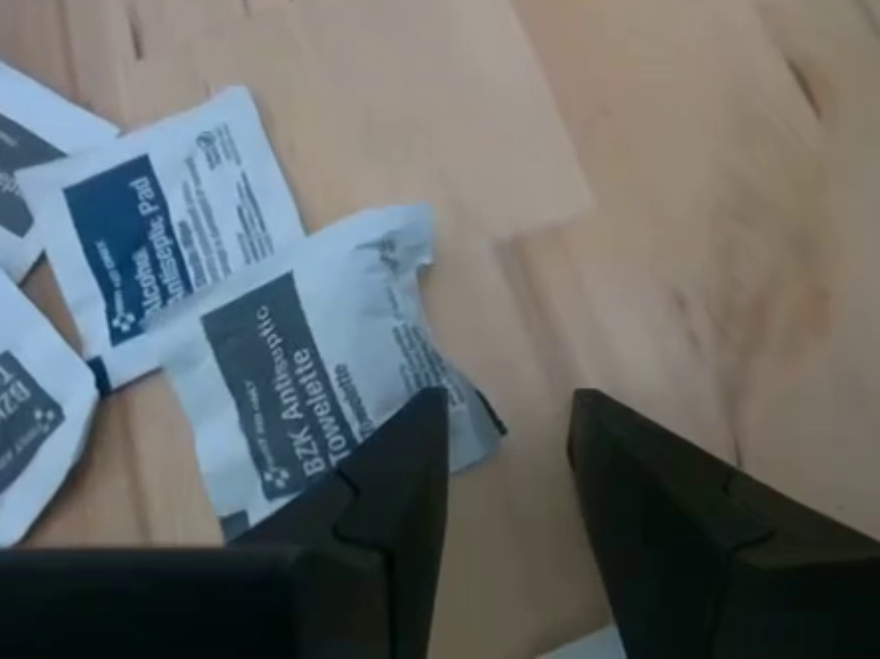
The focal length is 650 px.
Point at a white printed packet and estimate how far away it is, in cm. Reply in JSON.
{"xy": [164, 210], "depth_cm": 11.2}
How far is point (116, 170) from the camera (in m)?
0.115
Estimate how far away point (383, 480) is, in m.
0.072
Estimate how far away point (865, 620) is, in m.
0.042
